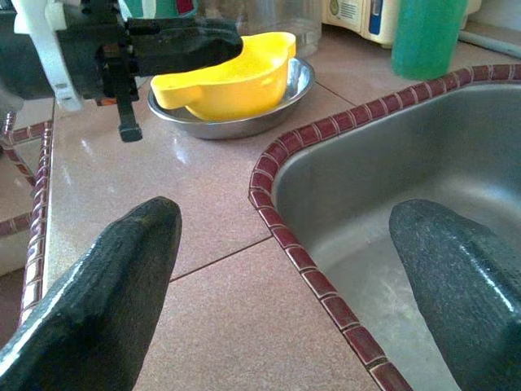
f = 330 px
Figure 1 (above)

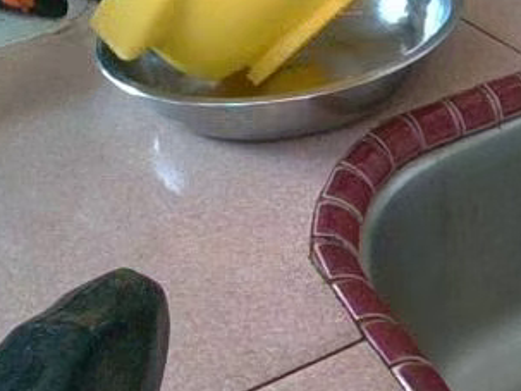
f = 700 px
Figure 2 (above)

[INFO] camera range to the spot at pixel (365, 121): 11 inches
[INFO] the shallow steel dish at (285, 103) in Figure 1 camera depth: 11 inches
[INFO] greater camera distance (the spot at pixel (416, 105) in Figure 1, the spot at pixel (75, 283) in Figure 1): The spot at pixel (416, 105) in Figure 1
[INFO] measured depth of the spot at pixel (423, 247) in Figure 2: 12 inches
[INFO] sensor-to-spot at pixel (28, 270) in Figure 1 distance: 9 inches
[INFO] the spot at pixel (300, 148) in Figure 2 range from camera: 11 inches
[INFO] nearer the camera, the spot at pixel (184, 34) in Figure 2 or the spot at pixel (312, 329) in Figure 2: The spot at pixel (312, 329) in Figure 2
